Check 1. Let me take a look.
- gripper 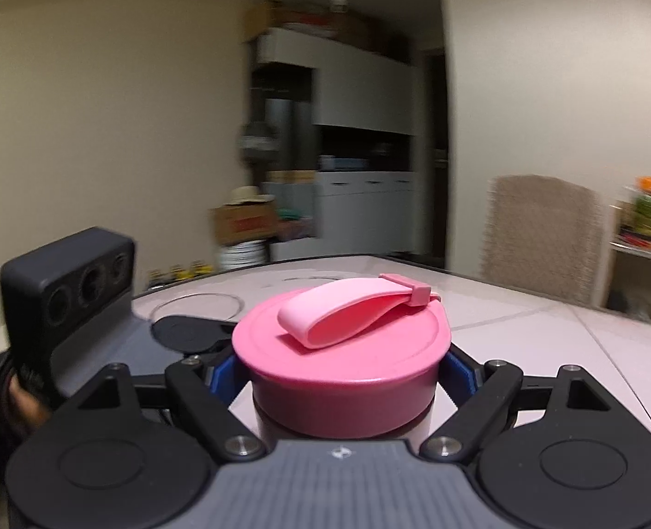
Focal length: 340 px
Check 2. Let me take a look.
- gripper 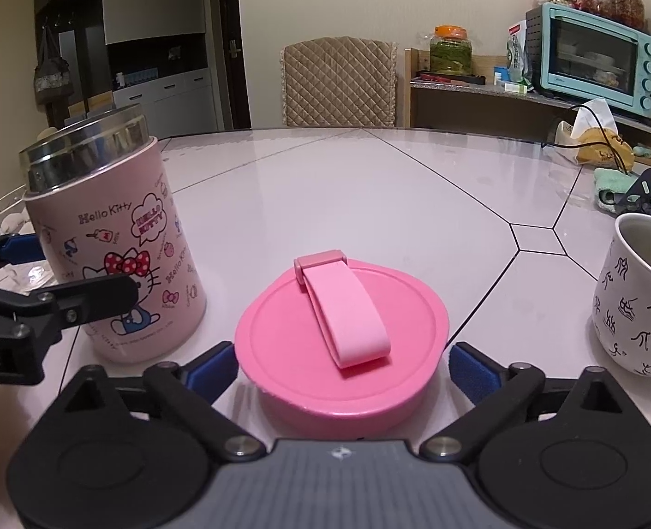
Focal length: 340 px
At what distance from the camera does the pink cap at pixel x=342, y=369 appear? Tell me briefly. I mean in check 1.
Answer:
Estimated at 0.11 meters.
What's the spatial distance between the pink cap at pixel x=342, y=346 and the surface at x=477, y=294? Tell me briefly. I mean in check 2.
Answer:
I get 0.12 meters.
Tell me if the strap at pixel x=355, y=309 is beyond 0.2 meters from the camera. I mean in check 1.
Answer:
no
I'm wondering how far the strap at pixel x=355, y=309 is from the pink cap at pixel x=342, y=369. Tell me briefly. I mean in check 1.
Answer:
Approximately 0.03 meters.
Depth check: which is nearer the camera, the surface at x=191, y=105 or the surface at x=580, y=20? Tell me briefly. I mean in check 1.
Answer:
The surface at x=580, y=20.
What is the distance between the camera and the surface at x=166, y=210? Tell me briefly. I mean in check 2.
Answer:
Somewhere near 0.16 meters.
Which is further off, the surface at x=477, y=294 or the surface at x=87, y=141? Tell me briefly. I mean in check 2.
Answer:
Looks like the surface at x=477, y=294.
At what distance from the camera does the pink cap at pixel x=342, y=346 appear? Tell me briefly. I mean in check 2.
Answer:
The camera is 0.12 meters from the pink cap at pixel x=342, y=346.
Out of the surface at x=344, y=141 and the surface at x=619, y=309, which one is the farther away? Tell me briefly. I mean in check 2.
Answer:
The surface at x=344, y=141 is the more distant one.
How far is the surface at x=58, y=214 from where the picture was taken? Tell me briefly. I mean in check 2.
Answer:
The depth is 0.12 meters.
